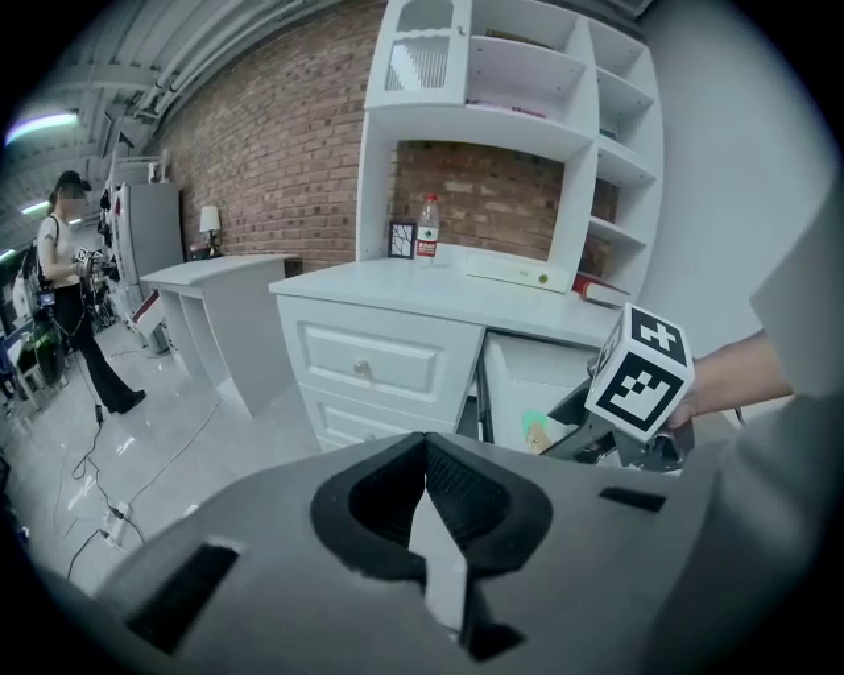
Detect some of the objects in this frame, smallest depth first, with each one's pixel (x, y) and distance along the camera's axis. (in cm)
- red book: [592, 289], 48.0 cm
- clear plastic bottle: [429, 222], 55.4 cm
- black picture frame: [402, 235], 77.2 cm

